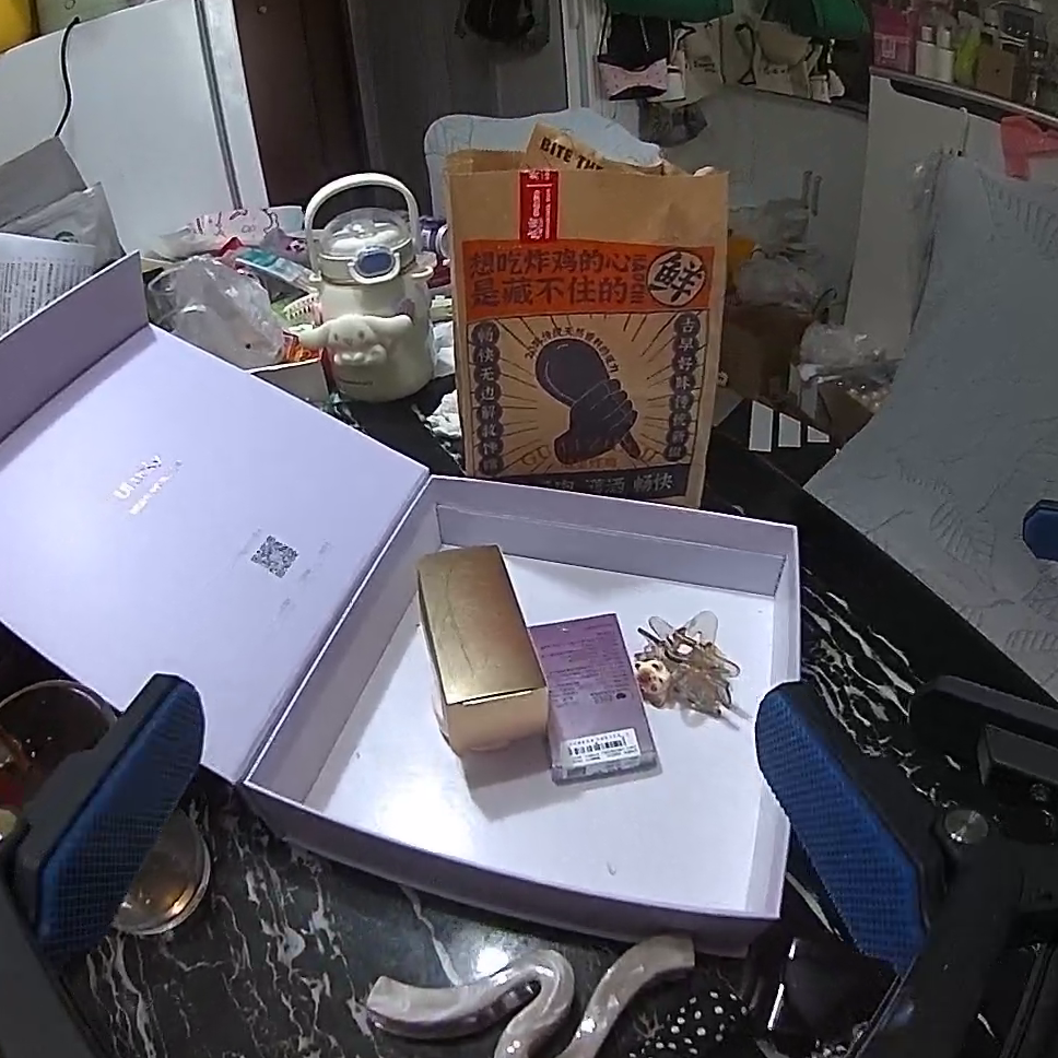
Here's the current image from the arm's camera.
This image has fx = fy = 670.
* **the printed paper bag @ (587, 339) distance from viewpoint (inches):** 14.2
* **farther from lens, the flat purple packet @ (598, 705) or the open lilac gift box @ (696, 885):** flat purple packet
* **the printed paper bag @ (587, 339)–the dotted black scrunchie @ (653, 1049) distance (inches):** 13.8
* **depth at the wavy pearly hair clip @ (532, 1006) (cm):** 19.0
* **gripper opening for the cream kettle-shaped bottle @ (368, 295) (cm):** 9.0
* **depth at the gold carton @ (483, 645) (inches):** 11.5
